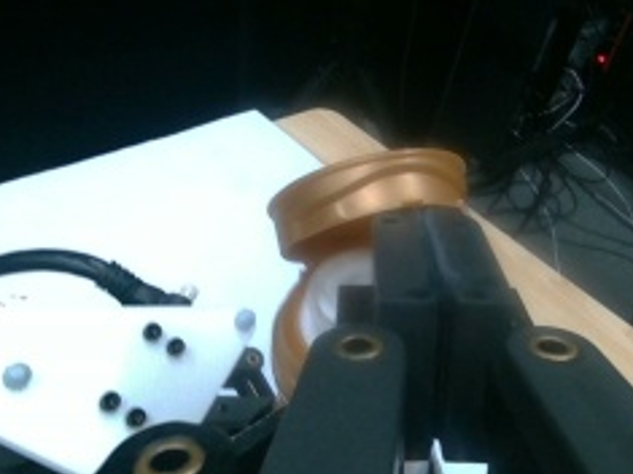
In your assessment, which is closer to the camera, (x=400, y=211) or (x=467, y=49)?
(x=400, y=211)

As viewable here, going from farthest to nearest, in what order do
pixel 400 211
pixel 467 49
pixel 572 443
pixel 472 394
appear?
pixel 467 49 → pixel 400 211 → pixel 472 394 → pixel 572 443

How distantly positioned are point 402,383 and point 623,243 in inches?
70.75

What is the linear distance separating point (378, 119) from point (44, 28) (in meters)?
0.91

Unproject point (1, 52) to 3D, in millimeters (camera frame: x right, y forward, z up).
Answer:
(-423, 832, 250)

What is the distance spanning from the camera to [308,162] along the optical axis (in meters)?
0.56

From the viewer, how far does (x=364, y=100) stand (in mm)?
1555

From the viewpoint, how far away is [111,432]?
0.13 metres

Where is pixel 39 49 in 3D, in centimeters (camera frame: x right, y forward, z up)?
(-38.8, 86.4, 26.5)

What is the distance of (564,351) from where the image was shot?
70mm

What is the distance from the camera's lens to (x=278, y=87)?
141.9 centimetres

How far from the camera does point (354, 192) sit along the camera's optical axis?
110 mm

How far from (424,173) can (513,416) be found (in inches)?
2.22

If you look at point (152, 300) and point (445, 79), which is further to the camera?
point (445, 79)

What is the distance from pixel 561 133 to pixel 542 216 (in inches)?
13.12

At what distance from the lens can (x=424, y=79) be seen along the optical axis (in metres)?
1.50

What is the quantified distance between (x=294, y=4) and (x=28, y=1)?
62.0 cm

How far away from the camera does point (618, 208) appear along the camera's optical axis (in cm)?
174.9

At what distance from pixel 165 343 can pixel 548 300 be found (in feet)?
1.35

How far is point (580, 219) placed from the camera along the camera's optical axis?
1.69 m

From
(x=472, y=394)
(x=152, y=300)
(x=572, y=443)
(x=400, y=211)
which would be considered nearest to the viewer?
(x=572, y=443)

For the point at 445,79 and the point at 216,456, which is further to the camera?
the point at 445,79

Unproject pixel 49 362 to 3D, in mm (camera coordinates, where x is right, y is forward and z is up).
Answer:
(-56, 129, -26)
